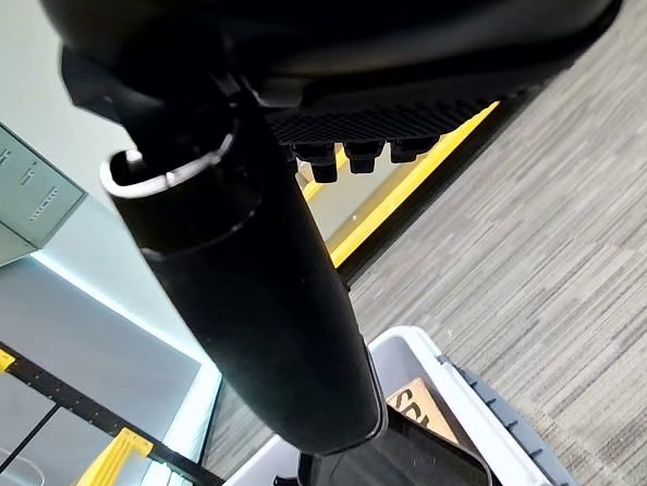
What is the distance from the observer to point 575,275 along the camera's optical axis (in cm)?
84.8

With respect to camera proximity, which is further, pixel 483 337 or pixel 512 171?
pixel 512 171

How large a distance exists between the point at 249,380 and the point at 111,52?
0.230 feet

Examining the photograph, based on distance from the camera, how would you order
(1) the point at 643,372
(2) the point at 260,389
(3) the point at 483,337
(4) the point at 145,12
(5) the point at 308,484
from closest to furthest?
(4) the point at 145,12, (2) the point at 260,389, (5) the point at 308,484, (1) the point at 643,372, (3) the point at 483,337

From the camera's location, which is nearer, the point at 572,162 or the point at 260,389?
the point at 260,389

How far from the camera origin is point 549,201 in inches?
44.63

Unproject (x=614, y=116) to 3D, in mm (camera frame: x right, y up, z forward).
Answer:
(1062, 462, 1183)

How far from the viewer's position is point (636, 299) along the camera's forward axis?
27.23 inches

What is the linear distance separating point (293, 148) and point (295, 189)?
0.04 metres

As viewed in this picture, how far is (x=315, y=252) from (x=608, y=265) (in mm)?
1017

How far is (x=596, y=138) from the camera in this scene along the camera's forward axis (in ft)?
3.87

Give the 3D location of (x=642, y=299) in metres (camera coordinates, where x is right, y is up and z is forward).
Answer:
(0.689, -0.121, 0.682)

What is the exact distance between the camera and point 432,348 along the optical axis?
406 millimetres

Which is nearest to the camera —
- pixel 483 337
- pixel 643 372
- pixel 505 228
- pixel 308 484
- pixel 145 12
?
pixel 145 12

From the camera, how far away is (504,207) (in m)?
1.31

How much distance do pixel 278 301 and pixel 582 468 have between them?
78.7cm

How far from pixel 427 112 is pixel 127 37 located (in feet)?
0.17

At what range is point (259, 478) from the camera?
1.557ft

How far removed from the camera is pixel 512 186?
137.1 cm

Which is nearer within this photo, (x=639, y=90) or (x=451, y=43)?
(x=451, y=43)

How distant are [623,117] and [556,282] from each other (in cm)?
74.9

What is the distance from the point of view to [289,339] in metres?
0.07

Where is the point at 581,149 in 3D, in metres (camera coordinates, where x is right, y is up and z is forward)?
(0.949, 0.342, 1.199)
